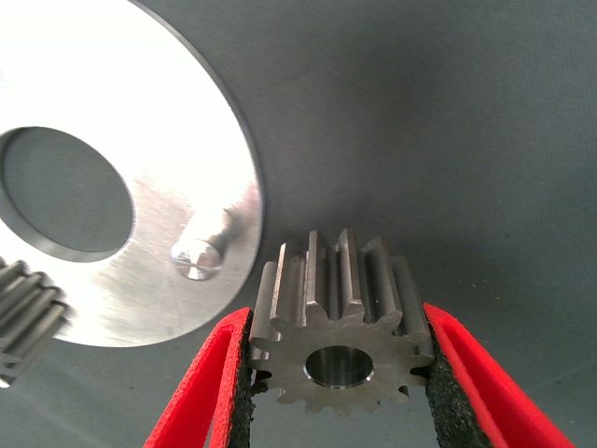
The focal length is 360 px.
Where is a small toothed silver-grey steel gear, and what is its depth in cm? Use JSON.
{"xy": [340, 336], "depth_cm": 7.7}
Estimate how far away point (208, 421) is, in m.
0.075
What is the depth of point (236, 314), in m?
0.089
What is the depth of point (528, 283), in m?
0.135
